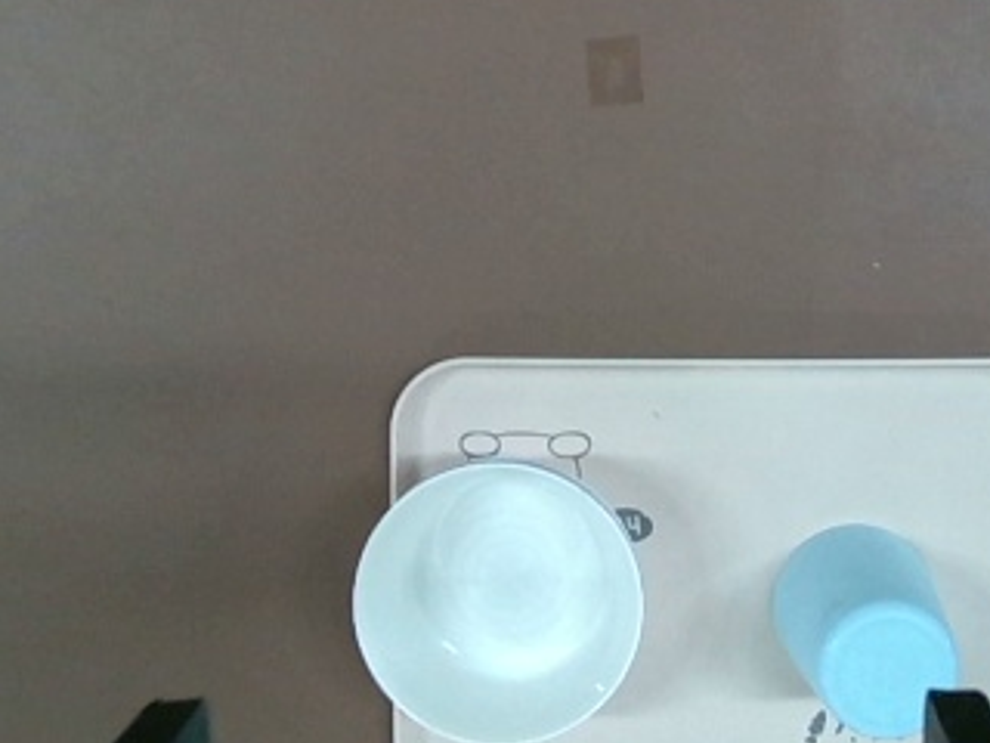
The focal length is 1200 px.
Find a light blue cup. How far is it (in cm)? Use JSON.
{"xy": [858, 608], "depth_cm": 46.8}
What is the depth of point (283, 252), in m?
0.54
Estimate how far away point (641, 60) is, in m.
0.54
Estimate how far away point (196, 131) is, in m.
0.54
